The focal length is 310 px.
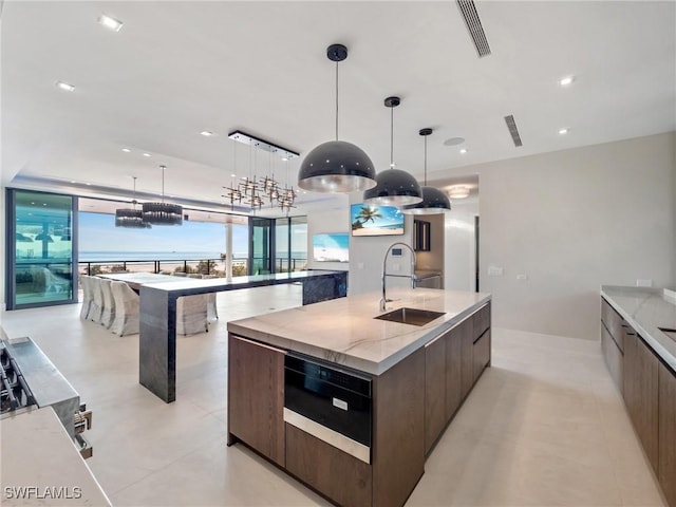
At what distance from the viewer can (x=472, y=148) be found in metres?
4.51

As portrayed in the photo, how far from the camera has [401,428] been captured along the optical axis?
162cm

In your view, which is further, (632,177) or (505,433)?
(632,177)

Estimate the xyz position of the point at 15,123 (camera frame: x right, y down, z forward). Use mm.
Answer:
(-3713, -1501, 3545)

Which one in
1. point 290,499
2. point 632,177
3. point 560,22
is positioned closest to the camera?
point 290,499

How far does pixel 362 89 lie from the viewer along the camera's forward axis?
2863mm

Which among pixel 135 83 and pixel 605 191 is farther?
pixel 605 191

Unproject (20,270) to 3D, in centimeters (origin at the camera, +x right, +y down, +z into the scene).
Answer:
(-723, 40, 702)

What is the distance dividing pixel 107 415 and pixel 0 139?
407 cm

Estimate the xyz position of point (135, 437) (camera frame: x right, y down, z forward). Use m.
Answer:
(-1.48, 1.35, 2.25)

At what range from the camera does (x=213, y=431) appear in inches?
92.4

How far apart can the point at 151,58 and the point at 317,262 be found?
9.10 meters

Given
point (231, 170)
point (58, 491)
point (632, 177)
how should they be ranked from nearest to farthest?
point (58, 491), point (632, 177), point (231, 170)

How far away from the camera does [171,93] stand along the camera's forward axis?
9.72 feet

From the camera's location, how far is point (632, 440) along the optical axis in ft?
7.27

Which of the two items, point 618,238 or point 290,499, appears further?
point 618,238

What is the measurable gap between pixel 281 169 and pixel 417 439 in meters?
5.13

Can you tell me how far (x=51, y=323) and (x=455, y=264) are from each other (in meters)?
8.61

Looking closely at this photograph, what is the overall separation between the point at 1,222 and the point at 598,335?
37.7ft

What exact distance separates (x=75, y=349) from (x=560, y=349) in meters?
6.64

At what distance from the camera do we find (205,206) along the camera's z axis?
9.76m

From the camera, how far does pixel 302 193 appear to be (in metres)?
8.52

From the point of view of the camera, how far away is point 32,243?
713cm
